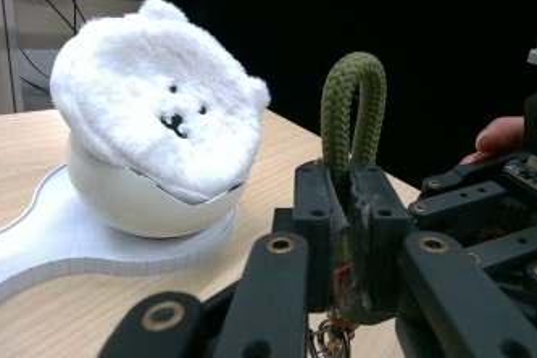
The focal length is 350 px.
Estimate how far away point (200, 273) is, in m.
0.277
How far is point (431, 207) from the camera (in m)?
0.151
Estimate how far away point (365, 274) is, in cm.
8.1
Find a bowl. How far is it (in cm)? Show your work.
Position in the image: (129, 202)
Edges: (70, 175), (220, 217)
Size in pixels = sqrt((220 - 70)^2 + (217 - 175)^2) = 156 px
Physical size ≈ 10.6 cm
Depth = focal length * physical size / size in pixels = 350 * 10.6 / 156 = 23.8 cm
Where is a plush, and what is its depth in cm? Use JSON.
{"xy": [160, 104], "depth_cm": 24.1}
